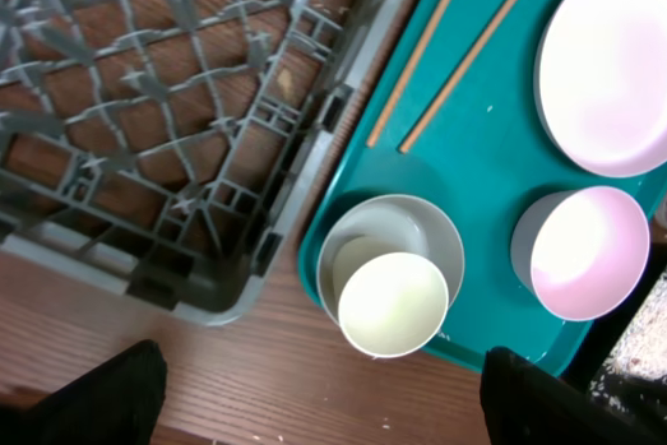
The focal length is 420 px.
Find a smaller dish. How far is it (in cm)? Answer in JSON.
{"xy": [587, 251], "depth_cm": 39.3}
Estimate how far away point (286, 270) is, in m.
0.356
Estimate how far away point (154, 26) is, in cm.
29.6
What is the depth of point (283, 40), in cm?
31.0
